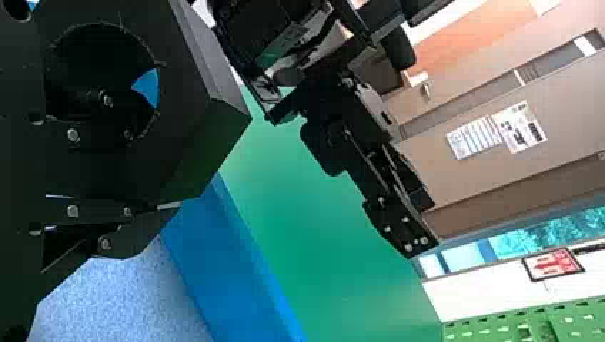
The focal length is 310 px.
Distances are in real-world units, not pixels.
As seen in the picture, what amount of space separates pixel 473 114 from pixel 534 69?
1.514 feet

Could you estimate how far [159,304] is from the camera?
30.0 centimetres

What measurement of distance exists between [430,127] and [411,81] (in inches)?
15.51

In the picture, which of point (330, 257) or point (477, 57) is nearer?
point (330, 257)

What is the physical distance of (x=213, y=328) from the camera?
32.6 centimetres

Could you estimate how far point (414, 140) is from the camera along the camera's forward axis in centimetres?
239.2

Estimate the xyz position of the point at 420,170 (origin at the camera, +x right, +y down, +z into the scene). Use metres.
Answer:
(0.898, -0.028, 2.378)

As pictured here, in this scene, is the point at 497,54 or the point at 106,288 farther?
the point at 497,54

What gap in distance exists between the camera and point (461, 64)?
223.2 centimetres

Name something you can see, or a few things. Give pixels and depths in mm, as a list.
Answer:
- flat beige panel (463,174): 2251 mm
- black-framed red-and-white sign (554,262): 1179 mm

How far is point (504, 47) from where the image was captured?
210.6 centimetres

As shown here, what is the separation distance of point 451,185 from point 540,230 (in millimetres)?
739

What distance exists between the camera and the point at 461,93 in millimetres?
2243

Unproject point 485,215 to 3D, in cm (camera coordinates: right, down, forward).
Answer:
(131.8, 30.5, 221.7)

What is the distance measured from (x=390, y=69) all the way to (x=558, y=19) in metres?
1.077

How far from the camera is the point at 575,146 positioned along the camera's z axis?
194.5 centimetres

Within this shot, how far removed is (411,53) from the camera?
2.021m
